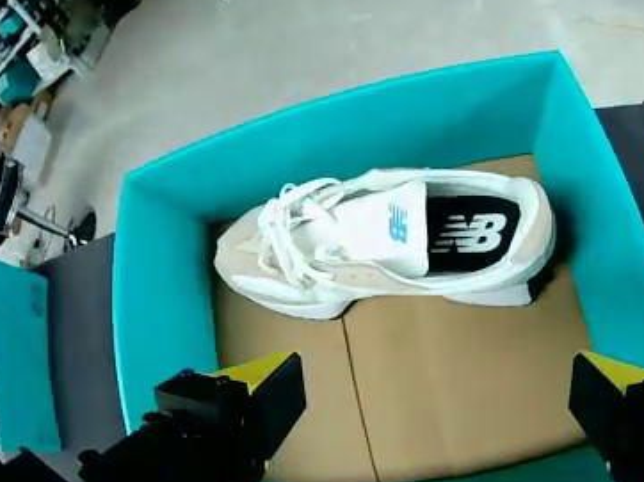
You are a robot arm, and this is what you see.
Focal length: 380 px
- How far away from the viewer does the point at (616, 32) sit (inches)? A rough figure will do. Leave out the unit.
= 41
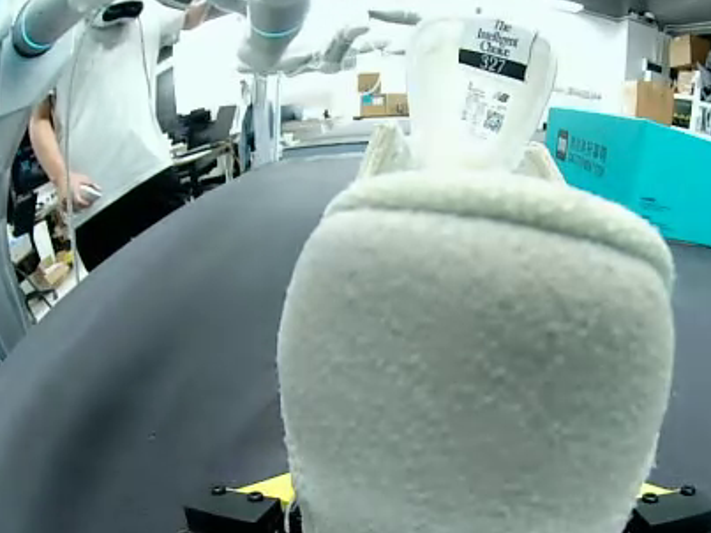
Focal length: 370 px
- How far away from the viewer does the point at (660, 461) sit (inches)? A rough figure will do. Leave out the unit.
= 4
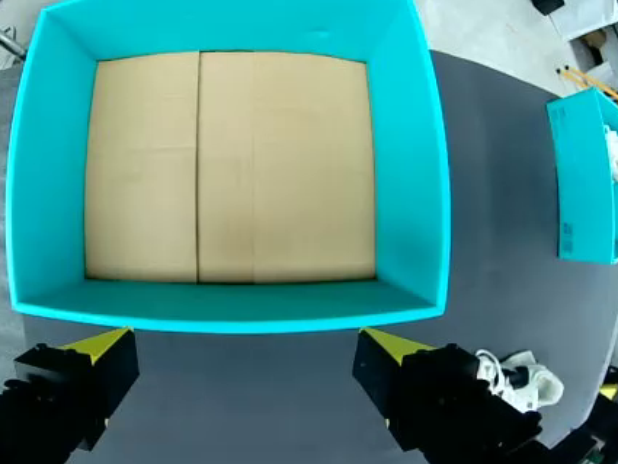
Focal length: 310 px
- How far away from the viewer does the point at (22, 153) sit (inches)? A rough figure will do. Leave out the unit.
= 7
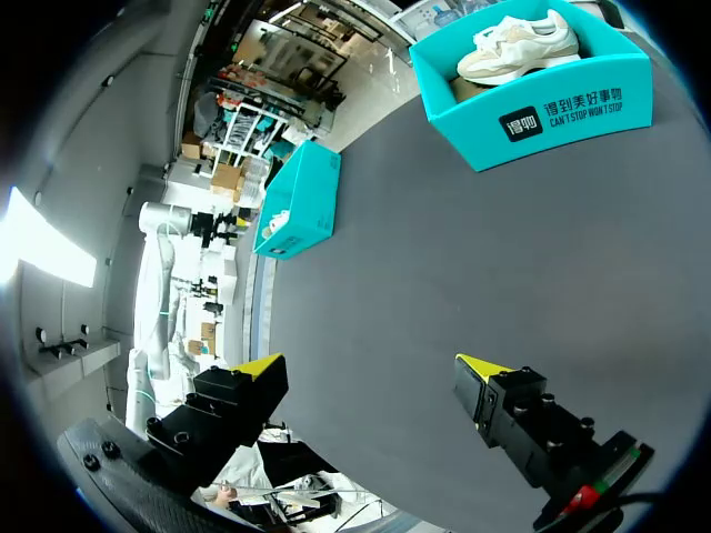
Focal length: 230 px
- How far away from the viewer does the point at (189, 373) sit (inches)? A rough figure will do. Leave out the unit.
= 51
